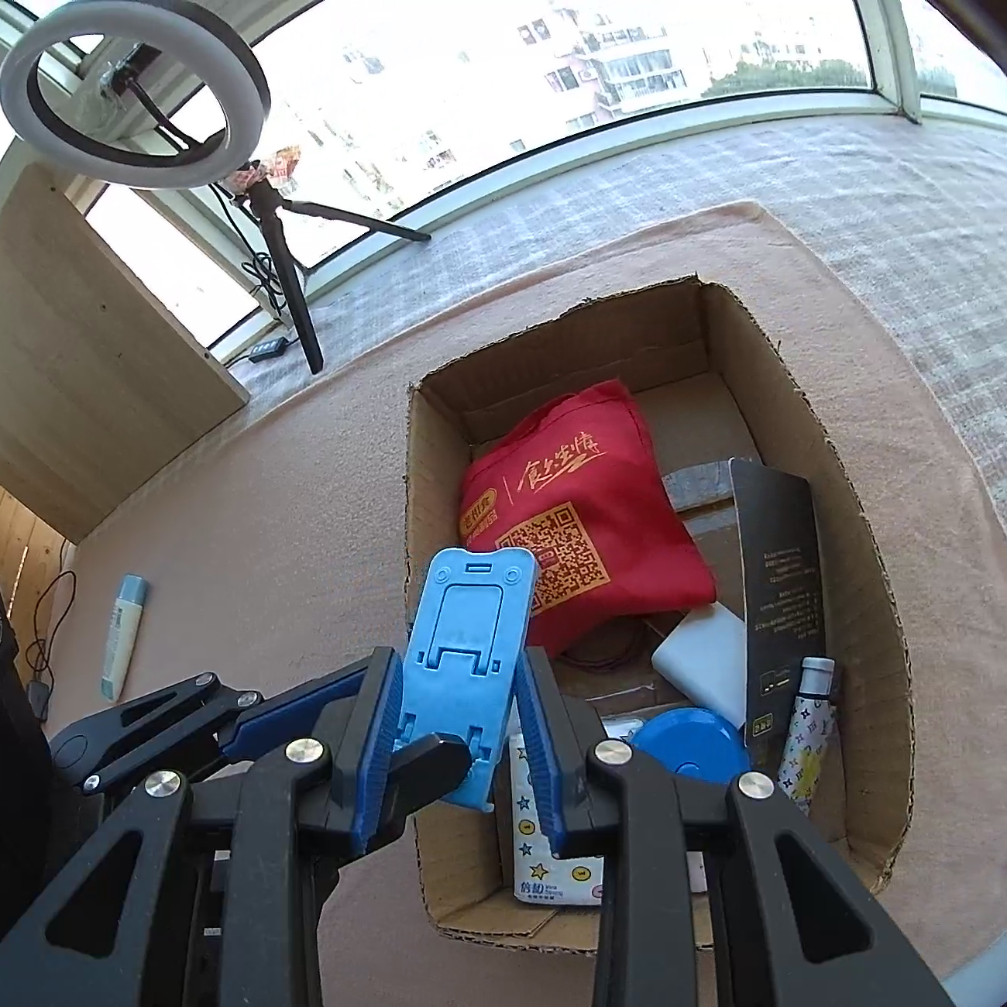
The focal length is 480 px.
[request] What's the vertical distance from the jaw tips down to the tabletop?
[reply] Around 99mm
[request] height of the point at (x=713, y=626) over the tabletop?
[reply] Around 30mm
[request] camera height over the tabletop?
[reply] Around 216mm
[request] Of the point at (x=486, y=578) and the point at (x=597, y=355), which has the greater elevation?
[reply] The point at (x=486, y=578)
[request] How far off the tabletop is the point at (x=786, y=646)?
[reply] Around 36mm
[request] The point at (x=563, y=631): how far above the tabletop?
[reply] Around 37mm
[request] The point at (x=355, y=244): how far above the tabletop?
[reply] Around 24mm
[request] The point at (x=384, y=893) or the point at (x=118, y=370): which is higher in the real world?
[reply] The point at (x=118, y=370)
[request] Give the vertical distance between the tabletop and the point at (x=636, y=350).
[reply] Around 32mm
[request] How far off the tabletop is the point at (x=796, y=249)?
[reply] Around 0mm
